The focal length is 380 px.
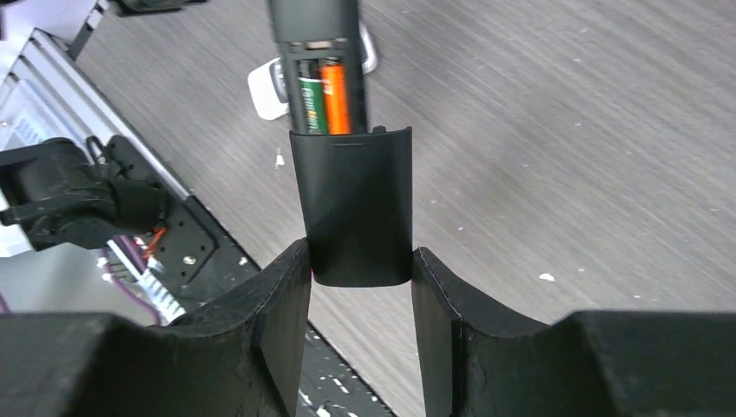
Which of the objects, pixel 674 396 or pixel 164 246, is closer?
pixel 674 396

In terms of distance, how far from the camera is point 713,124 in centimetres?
28.5

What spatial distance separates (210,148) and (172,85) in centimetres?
9.5

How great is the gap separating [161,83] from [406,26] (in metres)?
0.297

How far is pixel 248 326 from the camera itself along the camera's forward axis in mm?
70

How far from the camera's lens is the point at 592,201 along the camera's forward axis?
30.9cm

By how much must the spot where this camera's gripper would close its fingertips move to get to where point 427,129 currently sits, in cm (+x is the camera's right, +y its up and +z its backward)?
(5.6, 9.1, -20.0)

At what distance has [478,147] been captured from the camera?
13.22 inches

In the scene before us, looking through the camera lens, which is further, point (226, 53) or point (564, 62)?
point (226, 53)

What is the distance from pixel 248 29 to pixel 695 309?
487 millimetres

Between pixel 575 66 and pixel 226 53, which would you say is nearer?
pixel 575 66

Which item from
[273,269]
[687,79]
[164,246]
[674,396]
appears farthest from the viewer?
[164,246]

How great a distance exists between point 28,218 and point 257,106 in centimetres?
21.3

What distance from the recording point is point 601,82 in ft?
1.008

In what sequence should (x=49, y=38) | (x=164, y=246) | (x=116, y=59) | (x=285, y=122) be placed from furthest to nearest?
(x=49, y=38) → (x=116, y=59) → (x=164, y=246) → (x=285, y=122)

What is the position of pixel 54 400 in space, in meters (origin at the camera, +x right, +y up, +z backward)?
(-0.026, -0.016, -0.031)

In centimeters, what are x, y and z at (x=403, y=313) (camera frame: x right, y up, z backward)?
(3.1, -9.8, -35.5)

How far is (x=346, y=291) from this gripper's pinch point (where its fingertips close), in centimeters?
23.2

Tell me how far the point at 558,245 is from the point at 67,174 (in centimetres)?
42.6

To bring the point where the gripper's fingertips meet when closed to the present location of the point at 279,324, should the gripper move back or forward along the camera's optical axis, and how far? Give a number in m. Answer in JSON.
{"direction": "back", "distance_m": 0.058}

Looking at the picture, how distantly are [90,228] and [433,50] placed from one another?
13.83 inches

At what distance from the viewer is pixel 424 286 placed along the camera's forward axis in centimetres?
11.4

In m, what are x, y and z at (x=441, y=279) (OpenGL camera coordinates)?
(0.019, -0.019, -0.103)

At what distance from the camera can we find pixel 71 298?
47.9 centimetres

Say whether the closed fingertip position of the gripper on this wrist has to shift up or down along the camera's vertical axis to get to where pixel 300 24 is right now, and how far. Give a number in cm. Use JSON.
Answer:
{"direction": "up", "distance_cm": 9.4}

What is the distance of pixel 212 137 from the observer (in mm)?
420

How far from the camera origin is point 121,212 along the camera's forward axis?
368 mm
